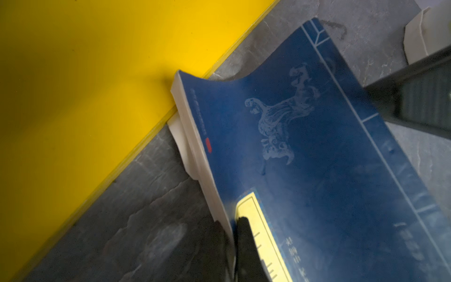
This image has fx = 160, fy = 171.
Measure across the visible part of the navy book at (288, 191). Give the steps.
Actual size: about 10.0 cm
Edge pixels: (227, 231), (387, 128)
Size in pixels = sqrt((387 - 227)^2 + (231 - 128)^2) = 190 px
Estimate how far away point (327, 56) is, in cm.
9.6
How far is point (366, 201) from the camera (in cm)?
8.8
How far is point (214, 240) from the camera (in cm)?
7.4
